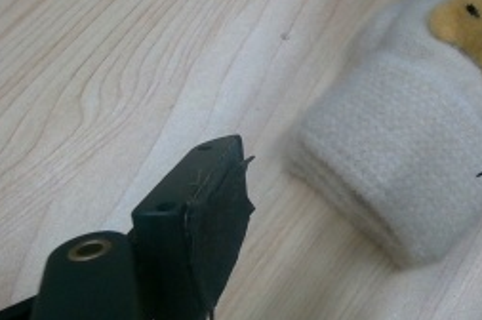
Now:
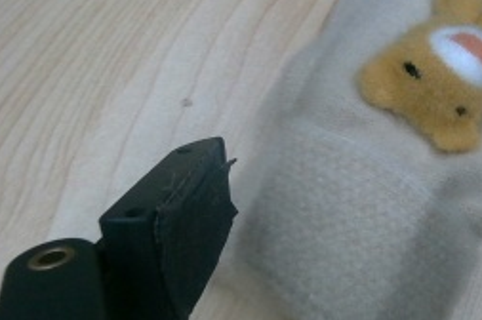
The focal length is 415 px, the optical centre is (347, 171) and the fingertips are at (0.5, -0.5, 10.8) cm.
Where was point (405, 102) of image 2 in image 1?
[466, 38]
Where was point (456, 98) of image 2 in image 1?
out of view
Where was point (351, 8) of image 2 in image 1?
out of view
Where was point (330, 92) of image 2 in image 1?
[407, 30]
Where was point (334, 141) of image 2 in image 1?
[408, 69]
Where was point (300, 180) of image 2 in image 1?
[380, 93]
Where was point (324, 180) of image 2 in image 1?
[398, 94]
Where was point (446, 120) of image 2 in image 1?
out of view
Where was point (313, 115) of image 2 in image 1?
[393, 49]
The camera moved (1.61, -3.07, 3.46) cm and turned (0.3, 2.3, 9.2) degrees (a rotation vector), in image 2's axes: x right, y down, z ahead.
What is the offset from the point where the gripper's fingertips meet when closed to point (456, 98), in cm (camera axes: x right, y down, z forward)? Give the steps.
Same point in image 1: out of view, so can't triangulate
Depth ≈ 12.0 cm
Right of the camera = (x - centre x) * depth / focal length = (456 - 347) * 12.0 / 415 = 3.2 cm
Down from the camera = (y - centre y) * depth / focal length = (98 - 171) * 12.0 / 415 = -2.1 cm
From the fingertips = (right, down, depth) - fingertips = (3.2, -2.1, 12.0) - (0.5, -0.5, 10.8) = (2.7, -1.6, 1.2) cm
Between the fingers? no
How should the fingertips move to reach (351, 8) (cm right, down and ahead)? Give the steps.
Same point in image 1: out of view, so can't triangulate
Depth ≈ 17.2 cm
Right of the camera = (x - centre x) * depth / focal length = (351 - 347) * 17.2 / 415 = 0.2 cm
Down from the camera = (y - centre y) * depth / focal length = (8 - 171) * 17.2 / 415 = -6.8 cm
From the fingertips = (right, down, depth) - fingertips = (0.2, -6.8, 17.2) - (0.5, -0.5, 10.8) = (-0.3, -6.3, 6.4) cm
Between the fingers? no
